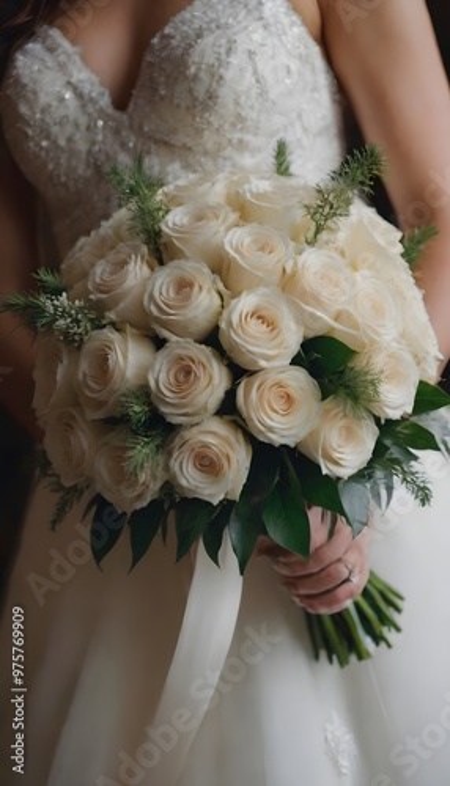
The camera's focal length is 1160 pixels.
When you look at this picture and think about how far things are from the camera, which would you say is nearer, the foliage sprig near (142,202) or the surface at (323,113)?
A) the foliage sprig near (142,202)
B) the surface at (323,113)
A) the foliage sprig near (142,202)
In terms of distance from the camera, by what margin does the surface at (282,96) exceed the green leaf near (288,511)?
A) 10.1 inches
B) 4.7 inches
A) 10.1 inches
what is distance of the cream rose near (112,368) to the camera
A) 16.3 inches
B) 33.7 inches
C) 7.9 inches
B) 33.7 inches
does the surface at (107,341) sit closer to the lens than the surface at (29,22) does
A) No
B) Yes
B) Yes
